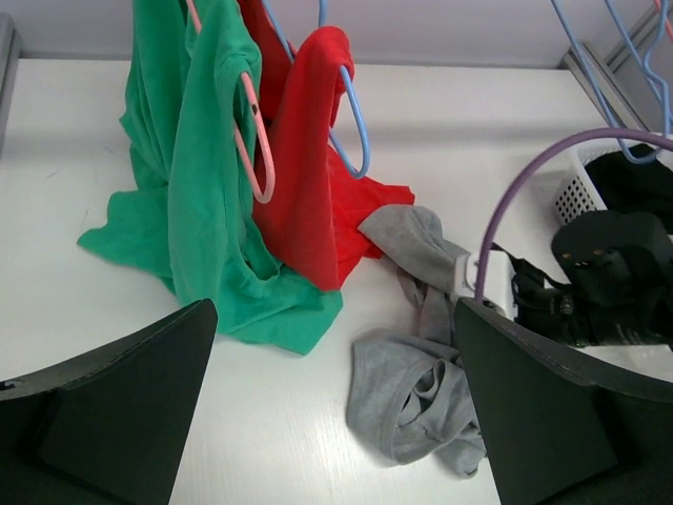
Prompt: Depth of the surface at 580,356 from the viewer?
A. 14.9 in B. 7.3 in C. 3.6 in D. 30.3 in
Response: C

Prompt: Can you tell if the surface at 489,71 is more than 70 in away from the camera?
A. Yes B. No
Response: B

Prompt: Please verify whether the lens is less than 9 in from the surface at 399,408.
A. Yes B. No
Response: B

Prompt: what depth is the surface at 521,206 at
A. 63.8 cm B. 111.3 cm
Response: A

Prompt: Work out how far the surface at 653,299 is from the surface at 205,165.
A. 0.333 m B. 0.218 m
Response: A

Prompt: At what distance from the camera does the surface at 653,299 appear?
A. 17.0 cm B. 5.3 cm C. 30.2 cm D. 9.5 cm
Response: C

